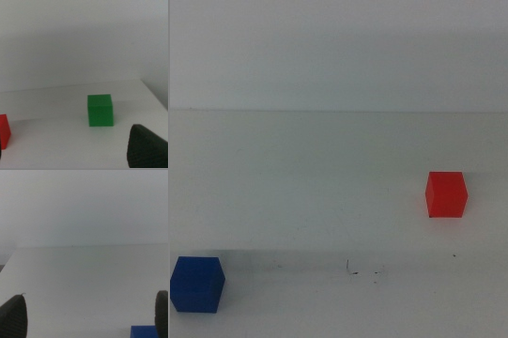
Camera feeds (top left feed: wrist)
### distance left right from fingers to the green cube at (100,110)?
About 8.7 cm to the right.

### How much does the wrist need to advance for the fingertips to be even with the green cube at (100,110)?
28.2 cm from the fingertips.

